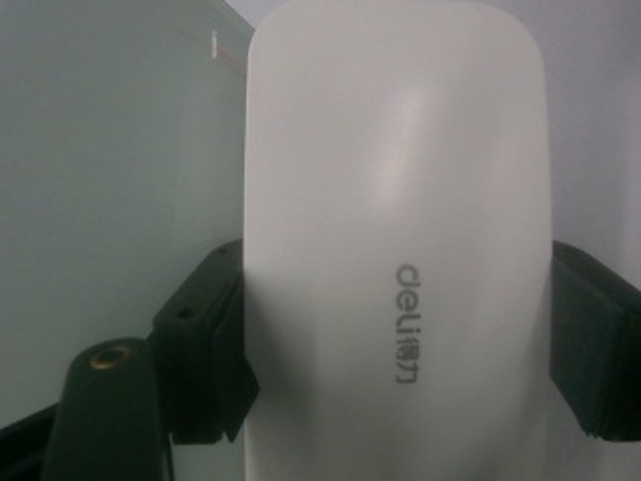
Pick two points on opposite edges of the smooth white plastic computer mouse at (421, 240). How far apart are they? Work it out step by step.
Real size ≈ 5.8 cm
Opposite edges: (245, 240), (549, 240)
Size in pixels = 549 - 245 = 304 px
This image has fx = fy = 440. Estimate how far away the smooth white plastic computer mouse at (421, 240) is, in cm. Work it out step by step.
Distance from the camera = focal length × real size / size in pixels = 440 × 5.8 / 304 = 8.4 cm
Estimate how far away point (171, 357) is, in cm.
6.7
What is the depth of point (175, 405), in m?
0.07
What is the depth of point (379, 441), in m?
0.08
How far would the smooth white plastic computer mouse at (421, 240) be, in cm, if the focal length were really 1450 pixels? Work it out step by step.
Distance from the camera = focal length × real size / size in pixels = 1450 × 5.8 / 304 = 27.7 cm
